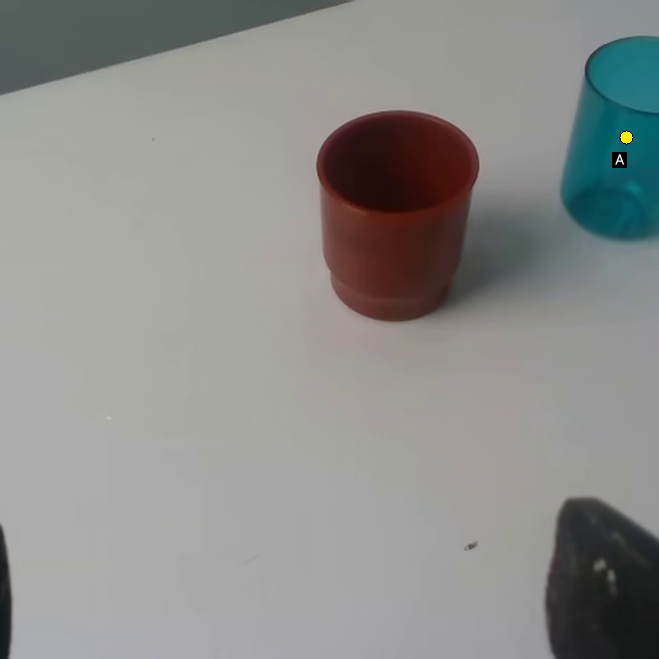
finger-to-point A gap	39 centimeters
